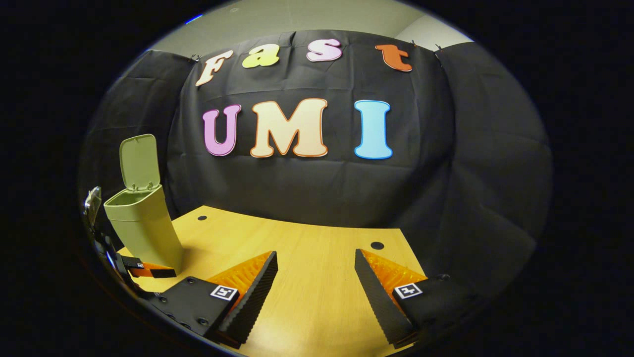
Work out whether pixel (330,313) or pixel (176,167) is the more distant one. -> Pixel (176,167).
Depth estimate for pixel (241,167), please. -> ~74.6 centimetres.
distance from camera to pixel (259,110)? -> ~64.7 centimetres.
